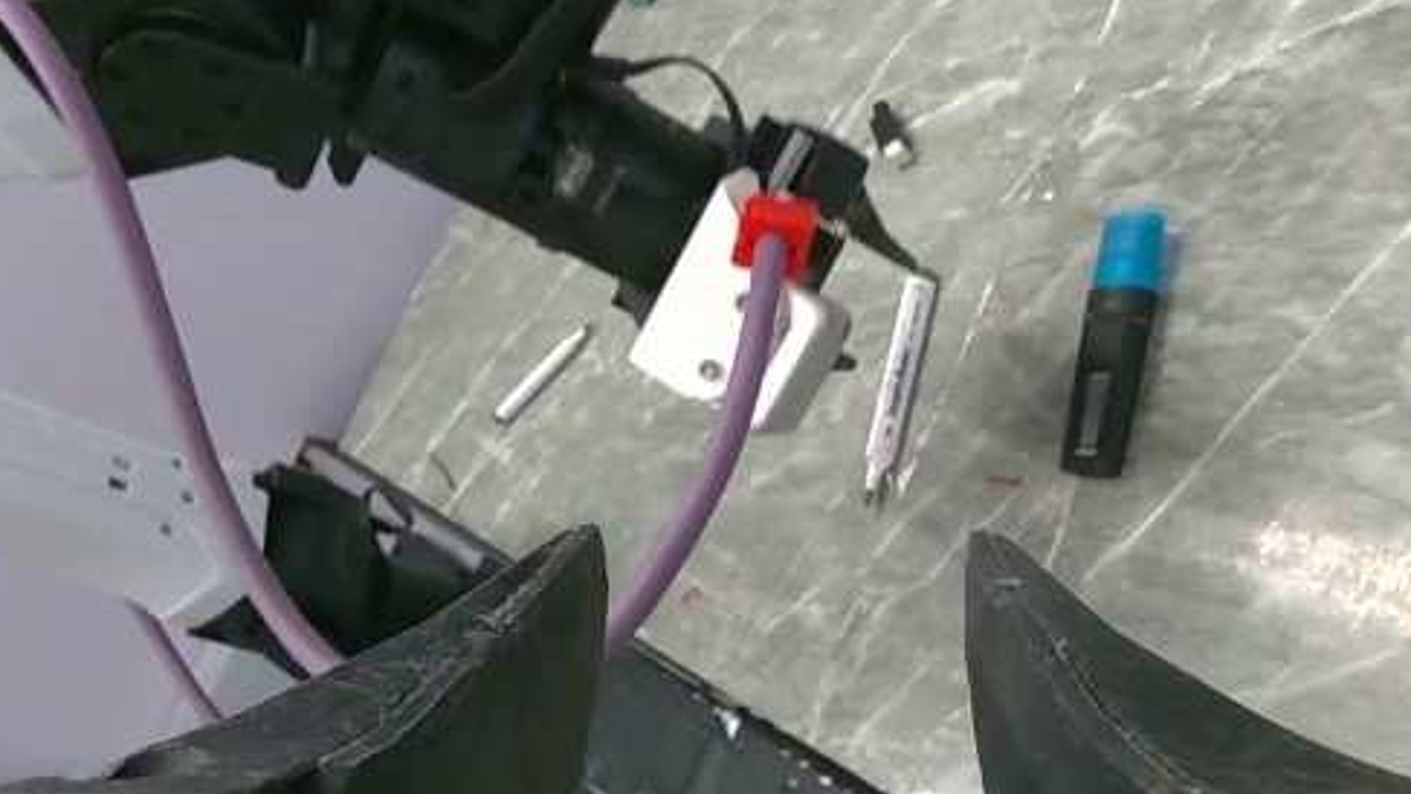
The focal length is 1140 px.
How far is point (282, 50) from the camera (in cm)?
30.2
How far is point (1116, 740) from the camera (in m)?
0.08
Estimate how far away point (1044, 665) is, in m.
0.10
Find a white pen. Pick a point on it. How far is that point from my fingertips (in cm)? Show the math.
Where the fingertips would meet: pixel (777, 566), depth ≈ 14.9 cm
White pen: pixel (922, 291), depth ≈ 51.8 cm
Ahead = object depth − fingertip depth = 51.8 − 14.9 = 36.9 cm
Right of the fingertips ≈ 5.2 cm
Down from the fingertips ≈ -7.9 cm
Straight-line distance = √(ahead² + right² + down²) = √(36.9² + 5.2² + (-7.9)²) = 38.1 cm
